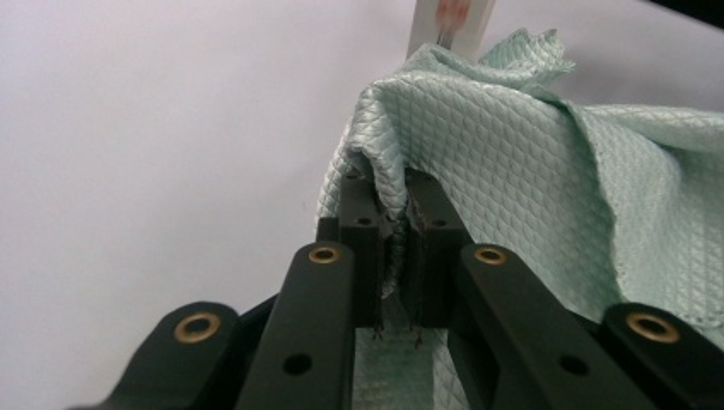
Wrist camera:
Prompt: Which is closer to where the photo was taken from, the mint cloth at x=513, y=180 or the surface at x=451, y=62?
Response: The mint cloth at x=513, y=180.

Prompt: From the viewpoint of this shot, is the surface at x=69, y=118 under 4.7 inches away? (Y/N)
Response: N.

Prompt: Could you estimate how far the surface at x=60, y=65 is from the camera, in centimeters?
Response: 22.7 centimeters.

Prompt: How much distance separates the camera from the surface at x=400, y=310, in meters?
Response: 0.099 meters.

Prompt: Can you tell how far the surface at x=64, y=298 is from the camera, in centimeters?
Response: 14.8 centimeters.

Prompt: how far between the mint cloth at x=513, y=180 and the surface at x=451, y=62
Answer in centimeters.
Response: 7.3 centimeters.

